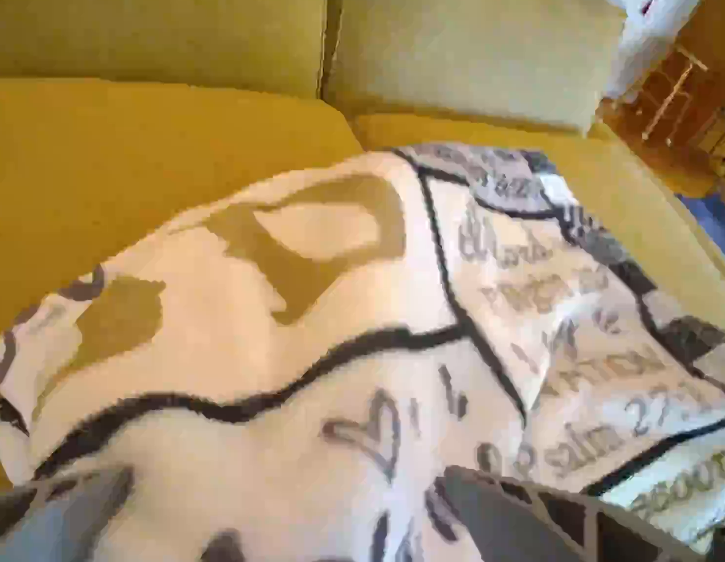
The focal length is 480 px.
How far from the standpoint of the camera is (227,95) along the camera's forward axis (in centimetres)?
60.0

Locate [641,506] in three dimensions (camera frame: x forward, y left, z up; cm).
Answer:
(35.9, -22.5, -17.3)

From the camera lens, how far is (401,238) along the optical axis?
30.0 centimetres

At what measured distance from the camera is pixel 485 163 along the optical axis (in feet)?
1.686

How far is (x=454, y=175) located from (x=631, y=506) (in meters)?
0.294

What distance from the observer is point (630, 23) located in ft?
10.142

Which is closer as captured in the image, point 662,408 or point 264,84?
point 662,408

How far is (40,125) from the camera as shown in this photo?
441 mm

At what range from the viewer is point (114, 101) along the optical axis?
0.509 m

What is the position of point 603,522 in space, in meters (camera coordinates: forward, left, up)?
(0.077, -0.042, -0.040)

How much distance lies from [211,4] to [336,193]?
0.462 m

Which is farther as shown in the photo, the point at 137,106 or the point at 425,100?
the point at 425,100

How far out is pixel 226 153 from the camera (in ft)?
1.661

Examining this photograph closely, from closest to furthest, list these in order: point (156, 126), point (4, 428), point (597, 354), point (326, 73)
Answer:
point (4, 428) → point (597, 354) → point (156, 126) → point (326, 73)

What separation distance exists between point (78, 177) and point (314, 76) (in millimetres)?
442

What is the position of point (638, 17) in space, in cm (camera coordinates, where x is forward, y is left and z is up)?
(307.6, -182.2, 172.7)

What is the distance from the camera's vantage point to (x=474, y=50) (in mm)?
809

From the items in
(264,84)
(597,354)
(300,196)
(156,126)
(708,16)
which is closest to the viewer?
(300,196)

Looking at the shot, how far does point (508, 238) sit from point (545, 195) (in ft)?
0.418

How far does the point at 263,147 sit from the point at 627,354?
423 millimetres

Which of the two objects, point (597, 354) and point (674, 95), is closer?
point (597, 354)

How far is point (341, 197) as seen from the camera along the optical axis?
0.307m

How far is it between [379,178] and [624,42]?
3704mm
